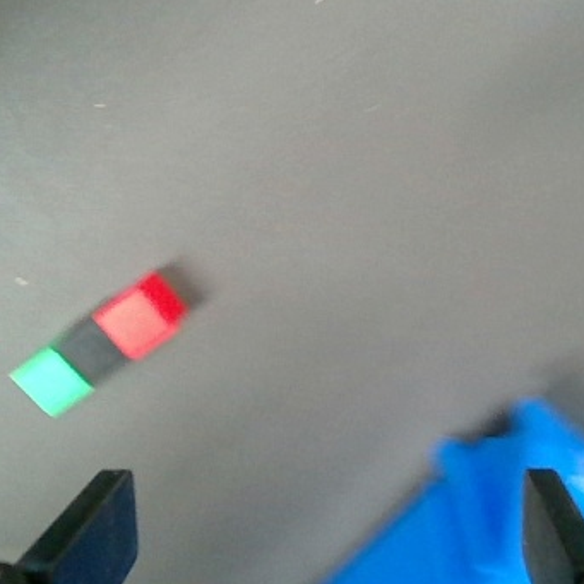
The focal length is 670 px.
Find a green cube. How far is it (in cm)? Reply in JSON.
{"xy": [48, 377], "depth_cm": 40.2}
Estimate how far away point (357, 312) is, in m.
0.453
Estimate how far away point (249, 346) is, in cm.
45.5
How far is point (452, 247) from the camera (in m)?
0.443
